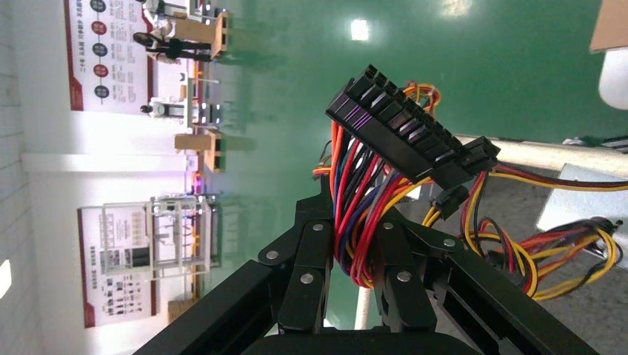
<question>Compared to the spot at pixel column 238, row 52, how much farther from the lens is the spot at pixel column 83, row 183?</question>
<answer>1.63 m</answer>
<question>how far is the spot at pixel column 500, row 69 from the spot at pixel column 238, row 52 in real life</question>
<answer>4.10 m</answer>
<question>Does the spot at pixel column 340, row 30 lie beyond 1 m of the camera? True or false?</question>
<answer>True</answer>
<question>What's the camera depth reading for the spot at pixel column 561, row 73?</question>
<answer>1.14 m</answer>
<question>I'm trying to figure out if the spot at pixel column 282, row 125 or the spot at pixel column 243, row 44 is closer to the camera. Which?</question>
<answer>The spot at pixel column 282, row 125</answer>
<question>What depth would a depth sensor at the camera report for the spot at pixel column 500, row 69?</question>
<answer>1.33 m</answer>
